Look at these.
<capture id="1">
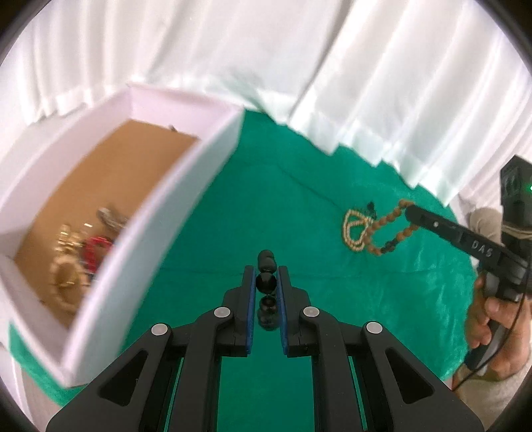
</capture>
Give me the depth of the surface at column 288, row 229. 13.6 inches or so.
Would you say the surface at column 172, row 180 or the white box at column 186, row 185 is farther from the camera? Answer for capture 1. Looks like the white box at column 186, row 185.
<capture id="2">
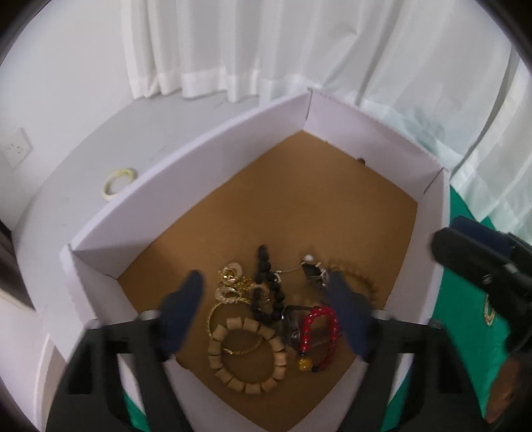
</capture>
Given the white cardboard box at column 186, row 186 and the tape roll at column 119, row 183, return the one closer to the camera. That's the white cardboard box.
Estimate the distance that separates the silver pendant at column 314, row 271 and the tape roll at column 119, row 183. About 15.1 inches.
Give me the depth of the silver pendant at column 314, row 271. The depth is 9.0 inches.
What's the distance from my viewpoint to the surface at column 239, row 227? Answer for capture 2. Depth: 10.9 inches.
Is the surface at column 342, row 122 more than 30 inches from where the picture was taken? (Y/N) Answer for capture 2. N
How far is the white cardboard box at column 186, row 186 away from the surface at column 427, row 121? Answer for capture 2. About 20.8 inches.
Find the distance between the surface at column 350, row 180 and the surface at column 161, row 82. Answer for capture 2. I'd say 26.4 inches.
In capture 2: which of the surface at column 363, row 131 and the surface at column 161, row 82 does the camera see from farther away The more distant is the surface at column 161, row 82.
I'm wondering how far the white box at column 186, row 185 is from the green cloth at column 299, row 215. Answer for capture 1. Looks like 8.0 inches.
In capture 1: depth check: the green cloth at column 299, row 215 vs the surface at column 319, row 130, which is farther Probably the surface at column 319, row 130.
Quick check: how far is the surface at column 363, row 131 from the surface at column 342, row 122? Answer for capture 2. Close to 1.8 inches.
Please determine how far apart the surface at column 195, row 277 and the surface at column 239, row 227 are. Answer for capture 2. I get 7.1 inches.
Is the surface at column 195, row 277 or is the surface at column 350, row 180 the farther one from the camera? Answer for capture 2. Farther: the surface at column 350, row 180
